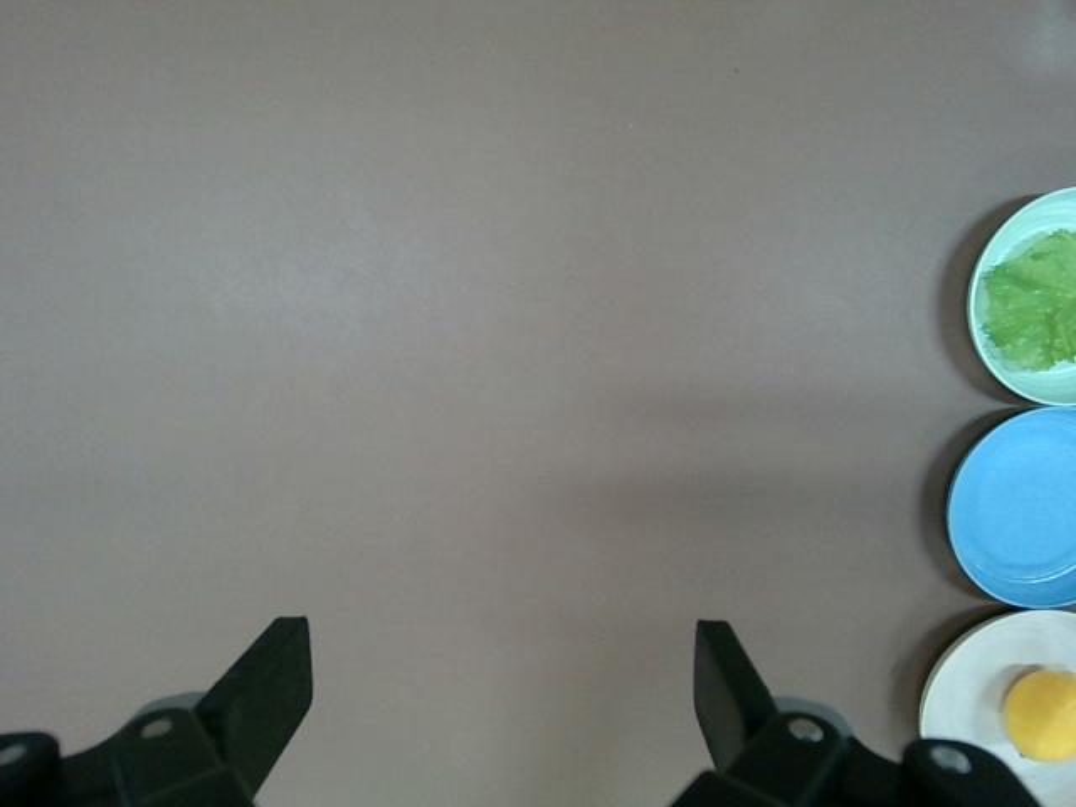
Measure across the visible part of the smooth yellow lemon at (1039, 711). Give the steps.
Actual span: about 8.3 cm
Edge pixels: (1039, 669), (1039, 760)
Apparent span = 760 - 669 = 91 px
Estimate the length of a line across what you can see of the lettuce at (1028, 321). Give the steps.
Actual span: about 11.2 cm
Edge pixels: (1028, 247), (1028, 369)
Apparent span = 369 - 247 = 122 px
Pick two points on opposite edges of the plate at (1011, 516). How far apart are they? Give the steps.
Actual span: about 18.3 cm
Edge pixels: (1011, 419), (1011, 602)
Apparent span = 602 - 419 = 183 px
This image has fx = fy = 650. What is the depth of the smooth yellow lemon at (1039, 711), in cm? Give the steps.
Distance from the camera = focal length * actual span / apparent span = 650 * 8.3 / 91 = 59.3 cm
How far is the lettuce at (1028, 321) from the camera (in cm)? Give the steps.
Distance from the camera = focal length * actual span / apparent span = 650 * 11.2 / 122 = 59.7 cm
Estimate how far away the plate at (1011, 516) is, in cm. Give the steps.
Distance from the camera = focal length * actual span / apparent span = 650 * 18.3 / 183 = 65.0 cm
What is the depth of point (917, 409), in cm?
62.9
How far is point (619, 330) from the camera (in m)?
0.61
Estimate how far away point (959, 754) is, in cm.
9.8
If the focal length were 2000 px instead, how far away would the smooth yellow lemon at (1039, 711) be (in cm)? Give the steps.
Distance from the camera = focal length * actual span / apparent span = 2000 * 8.3 / 91 = 182.4 cm
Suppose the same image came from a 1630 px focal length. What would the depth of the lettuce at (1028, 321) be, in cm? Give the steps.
Distance from the camera = focal length * actual span / apparent span = 1630 * 11.2 / 122 = 149.6 cm
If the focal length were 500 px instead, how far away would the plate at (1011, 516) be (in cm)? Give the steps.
Distance from the camera = focal length * actual span / apparent span = 500 * 18.3 / 183 = 50.0 cm
